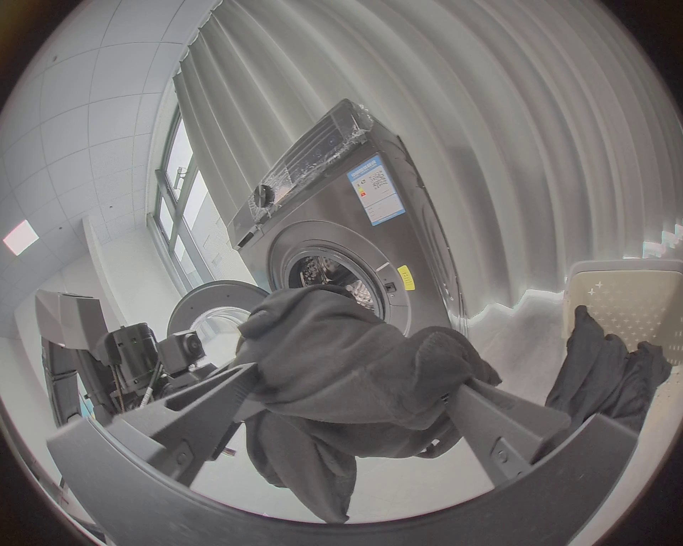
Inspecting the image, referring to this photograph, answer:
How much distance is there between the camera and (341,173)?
1.048 feet

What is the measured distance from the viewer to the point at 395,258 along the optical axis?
0.35 m

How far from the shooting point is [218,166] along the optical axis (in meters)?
0.99

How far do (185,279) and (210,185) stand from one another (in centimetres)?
285.0

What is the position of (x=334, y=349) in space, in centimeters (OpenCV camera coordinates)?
(-0.4, 4.0, 9.1)

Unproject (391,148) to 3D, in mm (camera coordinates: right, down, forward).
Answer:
(107, -271, 347)

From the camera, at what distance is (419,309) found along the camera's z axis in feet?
1.23

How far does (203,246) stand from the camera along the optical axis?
2140 millimetres

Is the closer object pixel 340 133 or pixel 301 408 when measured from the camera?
pixel 301 408

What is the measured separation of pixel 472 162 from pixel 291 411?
777 millimetres

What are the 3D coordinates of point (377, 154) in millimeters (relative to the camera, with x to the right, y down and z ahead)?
(60, -201, 277)

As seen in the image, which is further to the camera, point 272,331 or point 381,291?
point 381,291

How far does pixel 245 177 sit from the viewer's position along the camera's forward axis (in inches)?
37.05

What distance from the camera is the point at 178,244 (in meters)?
2.53

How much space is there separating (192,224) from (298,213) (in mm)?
2580

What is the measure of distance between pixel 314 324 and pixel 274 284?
552mm

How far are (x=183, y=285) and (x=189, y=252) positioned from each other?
4.121 ft

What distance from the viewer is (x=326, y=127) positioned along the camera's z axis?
290 mm

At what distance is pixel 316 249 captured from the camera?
44.3 cm

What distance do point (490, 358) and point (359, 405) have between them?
73.8cm

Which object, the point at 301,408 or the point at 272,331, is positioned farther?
the point at 272,331

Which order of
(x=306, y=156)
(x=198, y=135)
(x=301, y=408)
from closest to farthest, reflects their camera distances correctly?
(x=301, y=408) < (x=306, y=156) < (x=198, y=135)

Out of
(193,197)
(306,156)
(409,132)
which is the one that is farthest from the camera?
(193,197)
